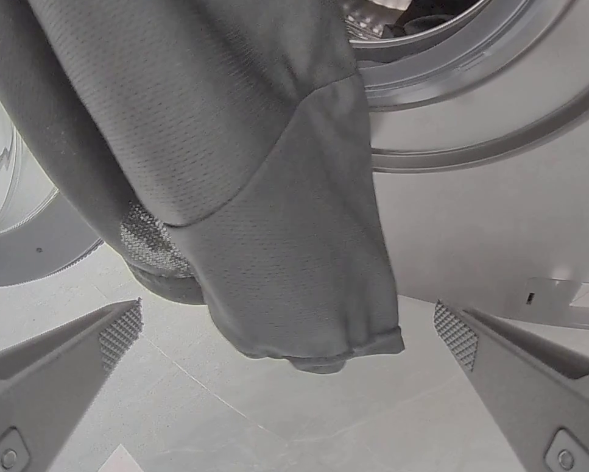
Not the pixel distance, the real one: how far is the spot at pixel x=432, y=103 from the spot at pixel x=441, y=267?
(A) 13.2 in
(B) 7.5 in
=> B
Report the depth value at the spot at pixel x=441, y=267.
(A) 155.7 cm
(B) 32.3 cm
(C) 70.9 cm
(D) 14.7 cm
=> B
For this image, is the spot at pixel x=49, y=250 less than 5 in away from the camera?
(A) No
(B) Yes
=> A
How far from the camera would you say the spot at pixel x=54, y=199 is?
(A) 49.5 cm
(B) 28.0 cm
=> B
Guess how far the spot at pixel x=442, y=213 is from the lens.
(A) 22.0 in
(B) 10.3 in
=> B
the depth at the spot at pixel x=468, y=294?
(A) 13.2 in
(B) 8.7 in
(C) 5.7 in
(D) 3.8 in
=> A
